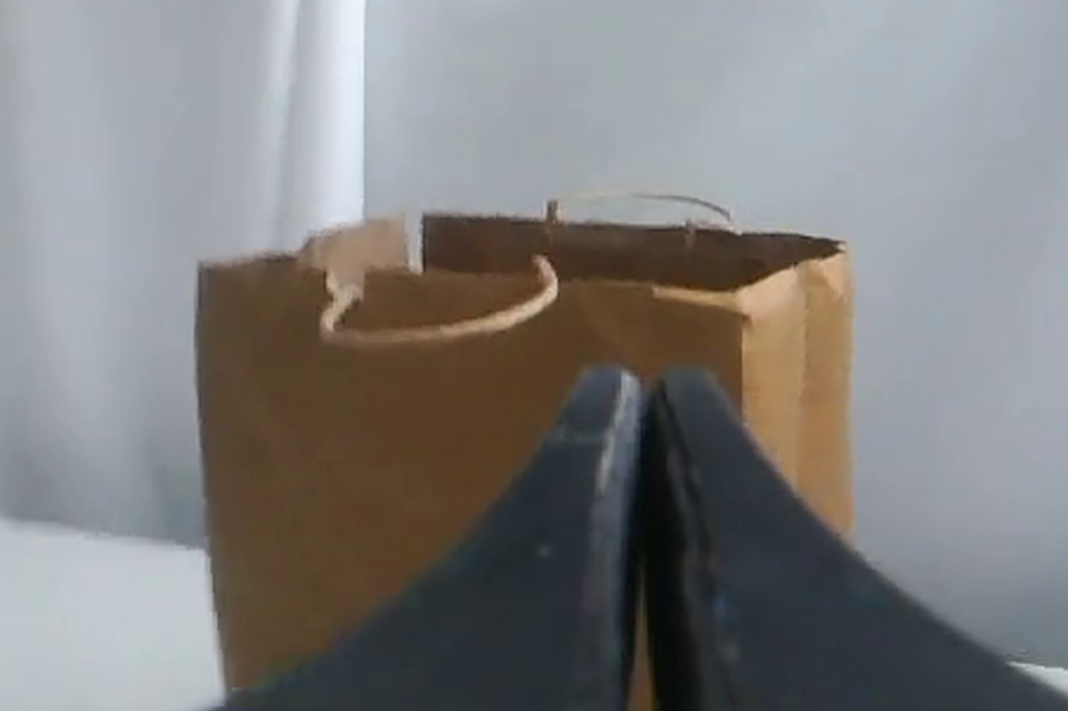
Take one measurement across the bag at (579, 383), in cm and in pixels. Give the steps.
True size ≈ 24.9 cm
Edge pixels: (206, 479), (851, 314)
Size in pixels = √((851 − 206)² + (479 − 314)²) = 666 px
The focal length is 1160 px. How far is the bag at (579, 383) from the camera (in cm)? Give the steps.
Distance from the camera = focal length × true size / size in pixels = 1160 × 24.9 / 666 = 43.4 cm
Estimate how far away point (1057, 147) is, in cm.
74.5
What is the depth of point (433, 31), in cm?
88.9
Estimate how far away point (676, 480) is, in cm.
9.2
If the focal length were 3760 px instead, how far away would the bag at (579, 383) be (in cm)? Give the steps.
Distance from the camera = focal length × true size / size in pixels = 3760 × 24.9 / 666 = 140.6 cm
